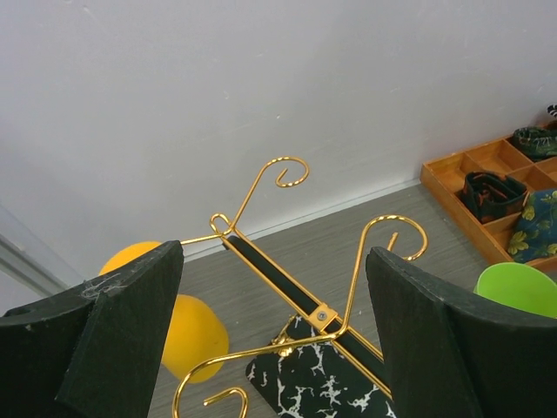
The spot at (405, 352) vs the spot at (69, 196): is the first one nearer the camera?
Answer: Yep.
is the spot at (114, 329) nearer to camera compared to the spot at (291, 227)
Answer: Yep.
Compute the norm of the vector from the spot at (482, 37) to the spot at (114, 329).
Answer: Around 0.649m.
